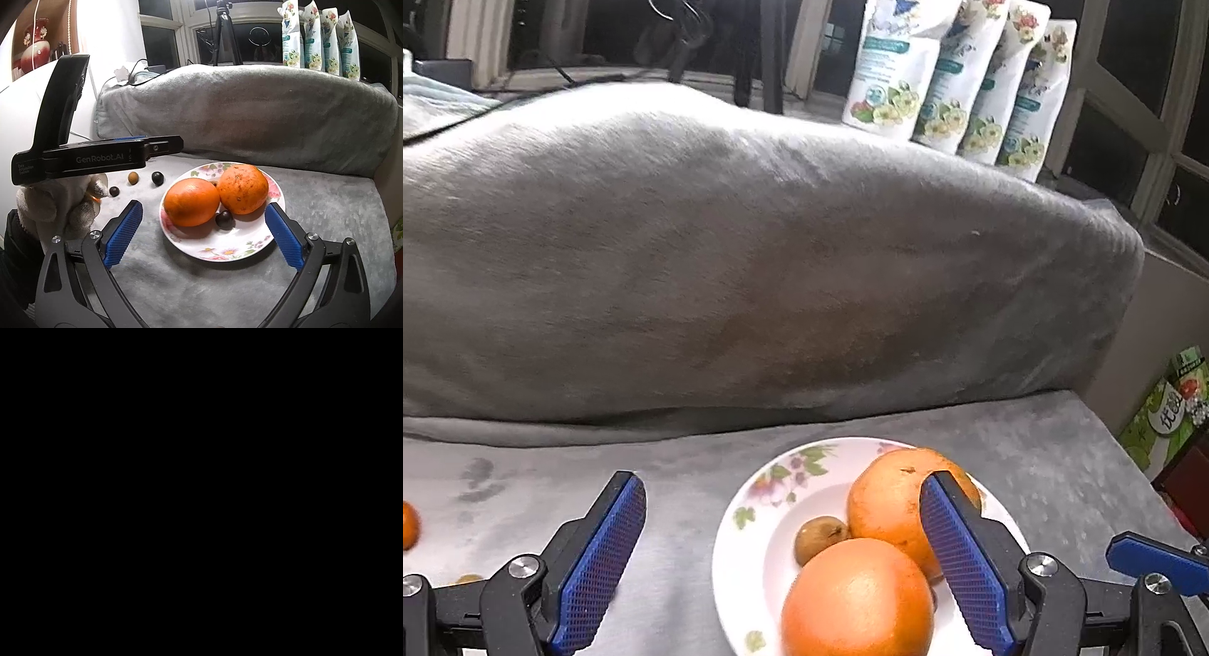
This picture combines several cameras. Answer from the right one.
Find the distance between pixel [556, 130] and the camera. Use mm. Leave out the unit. 164
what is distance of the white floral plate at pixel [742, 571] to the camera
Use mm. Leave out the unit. 182
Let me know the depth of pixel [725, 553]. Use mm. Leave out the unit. 183
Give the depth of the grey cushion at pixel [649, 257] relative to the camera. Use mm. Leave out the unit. 200
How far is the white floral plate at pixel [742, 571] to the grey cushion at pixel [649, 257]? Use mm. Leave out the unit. 156
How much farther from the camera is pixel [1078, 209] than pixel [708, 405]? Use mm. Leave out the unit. 41
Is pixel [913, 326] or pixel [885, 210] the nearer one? pixel [885, 210]
